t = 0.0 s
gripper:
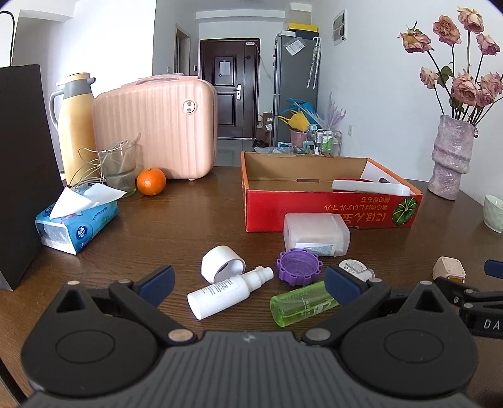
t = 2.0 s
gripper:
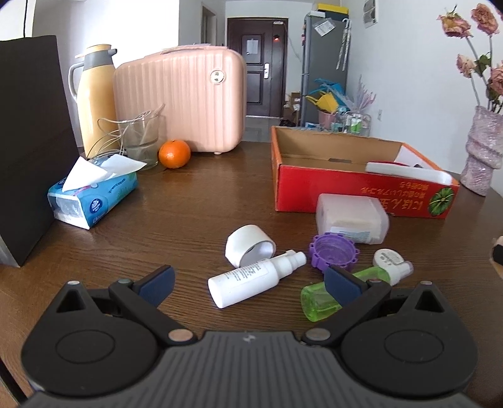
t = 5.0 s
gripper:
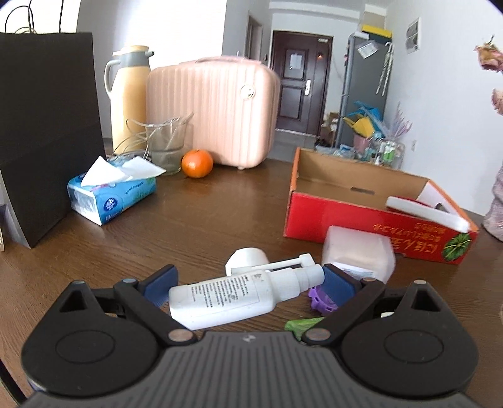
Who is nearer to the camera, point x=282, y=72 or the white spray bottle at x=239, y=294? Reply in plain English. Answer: Of point x=282, y=72 and the white spray bottle at x=239, y=294, nearest the camera position is the white spray bottle at x=239, y=294.
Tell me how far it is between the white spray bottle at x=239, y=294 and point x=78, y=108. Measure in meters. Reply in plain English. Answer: Measured point to point, the white spray bottle at x=239, y=294 and point x=78, y=108 are 0.42 metres apart.
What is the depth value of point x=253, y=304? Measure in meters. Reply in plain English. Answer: Point x=253, y=304 sits 0.12 metres from the camera.
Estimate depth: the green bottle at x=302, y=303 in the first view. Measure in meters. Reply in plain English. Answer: Seen from the camera, the green bottle at x=302, y=303 in the first view lies at a depth of 0.20 metres.
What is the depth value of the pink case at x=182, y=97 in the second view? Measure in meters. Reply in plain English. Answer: Seen from the camera, the pink case at x=182, y=97 in the second view lies at a depth of 0.43 metres.
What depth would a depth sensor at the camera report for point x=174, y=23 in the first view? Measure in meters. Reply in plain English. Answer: Seen from the camera, point x=174, y=23 in the first view lies at a depth of 2.44 metres.
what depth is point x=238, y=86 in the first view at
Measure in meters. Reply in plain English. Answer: The camera depth at point x=238, y=86 in the first view is 4.16 metres.
